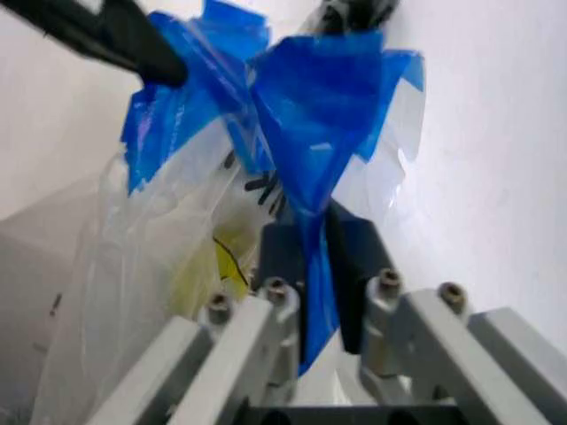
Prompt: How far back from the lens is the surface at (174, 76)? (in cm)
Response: 11.9 centimeters

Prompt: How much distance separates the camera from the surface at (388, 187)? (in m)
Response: 0.291 meters

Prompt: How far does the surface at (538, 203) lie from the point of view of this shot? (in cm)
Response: 24.6 centimeters

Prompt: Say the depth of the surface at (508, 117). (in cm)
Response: 25.2 centimeters

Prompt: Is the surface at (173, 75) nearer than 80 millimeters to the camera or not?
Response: No

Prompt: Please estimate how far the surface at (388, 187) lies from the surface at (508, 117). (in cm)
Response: 10.9 centimeters

